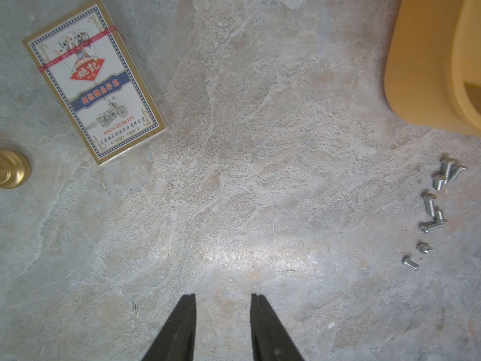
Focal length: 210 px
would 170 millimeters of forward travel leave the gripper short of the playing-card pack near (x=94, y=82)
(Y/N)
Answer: N.
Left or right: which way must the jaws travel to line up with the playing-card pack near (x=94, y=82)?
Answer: left
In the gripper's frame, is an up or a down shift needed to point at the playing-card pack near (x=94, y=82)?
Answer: Up.
